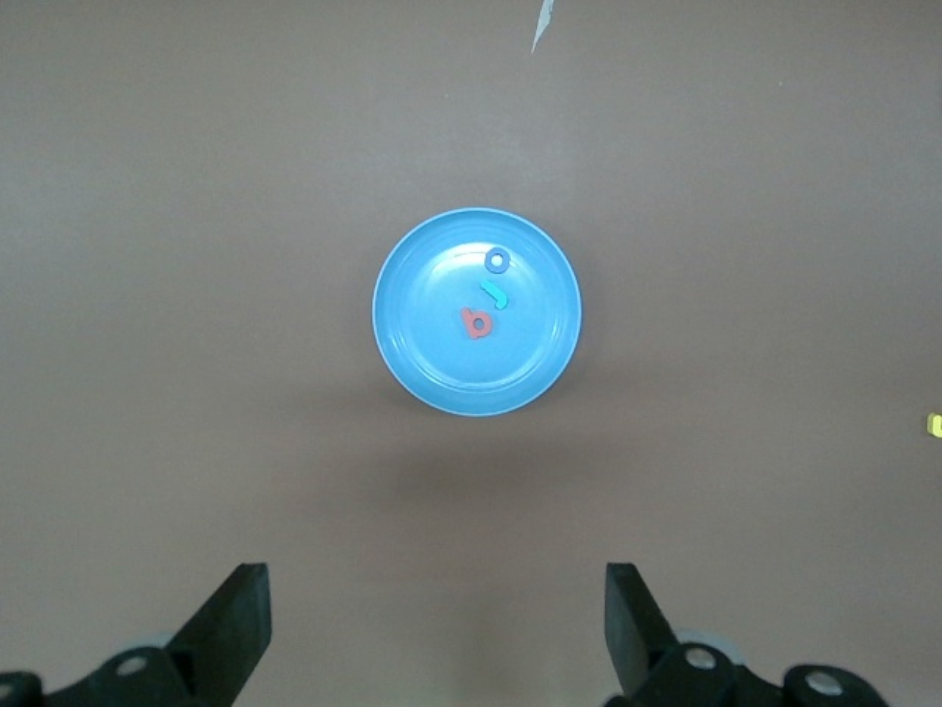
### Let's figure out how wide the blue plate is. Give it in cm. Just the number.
19.7

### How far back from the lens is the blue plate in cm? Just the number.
55.6

